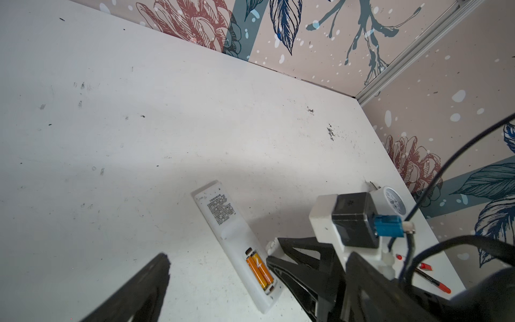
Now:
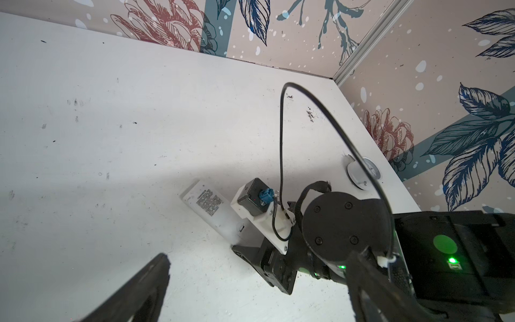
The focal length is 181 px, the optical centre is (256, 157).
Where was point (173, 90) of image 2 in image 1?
[189, 87]
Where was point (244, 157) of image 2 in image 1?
[256, 170]
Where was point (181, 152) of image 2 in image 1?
[189, 155]
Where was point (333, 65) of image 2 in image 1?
[358, 84]
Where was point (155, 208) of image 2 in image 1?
[149, 216]
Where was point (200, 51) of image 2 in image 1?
[223, 51]
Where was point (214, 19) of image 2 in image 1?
[241, 20]
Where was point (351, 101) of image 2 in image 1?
[374, 124]
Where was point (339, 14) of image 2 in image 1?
[373, 32]
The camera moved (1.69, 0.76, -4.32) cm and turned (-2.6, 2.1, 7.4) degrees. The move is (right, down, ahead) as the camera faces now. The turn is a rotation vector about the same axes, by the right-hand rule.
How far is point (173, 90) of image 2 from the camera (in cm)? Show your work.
Same point in image 1: (189, 87)
Lens distortion: small
Without the rotation = (189, 87) rotated by (2.6, -2.1, -7.4) degrees = (171, 86)
Shift in y = 86 - 90 = -4 px, too small to triangulate
Depth ≈ 43.1 cm
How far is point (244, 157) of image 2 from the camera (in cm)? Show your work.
Same point in image 1: (256, 170)
Lens distortion: small
Without the rotation = (256, 170) rotated by (2.6, -2.1, -7.4) degrees = (251, 162)
Shift in x = 251 - 244 = 7 px, too small to triangulate
Depth ≈ 41.4 cm
